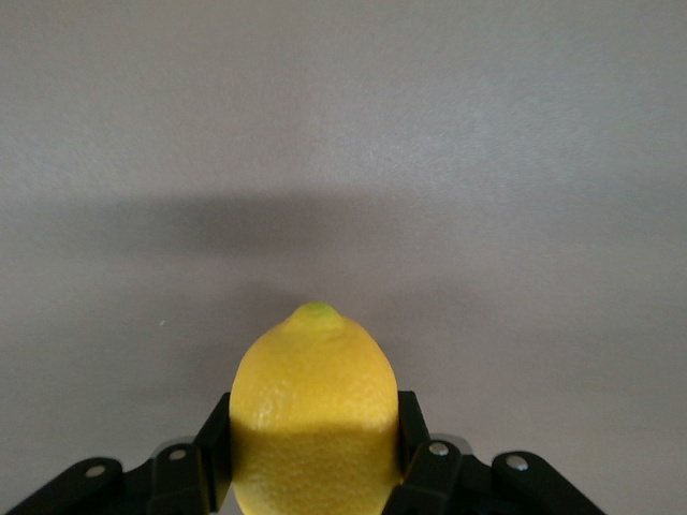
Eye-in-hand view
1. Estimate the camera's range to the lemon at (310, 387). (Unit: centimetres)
12.5 cm
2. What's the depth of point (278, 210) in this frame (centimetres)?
20.3 cm
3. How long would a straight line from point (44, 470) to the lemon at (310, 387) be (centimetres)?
21.0 cm
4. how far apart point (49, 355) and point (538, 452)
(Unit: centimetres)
26.9 cm
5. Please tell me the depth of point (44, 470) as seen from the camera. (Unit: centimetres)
23.4 cm
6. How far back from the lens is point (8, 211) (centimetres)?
20.7 cm
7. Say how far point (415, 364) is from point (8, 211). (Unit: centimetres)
22.1 cm
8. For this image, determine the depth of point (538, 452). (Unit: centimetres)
22.3 cm
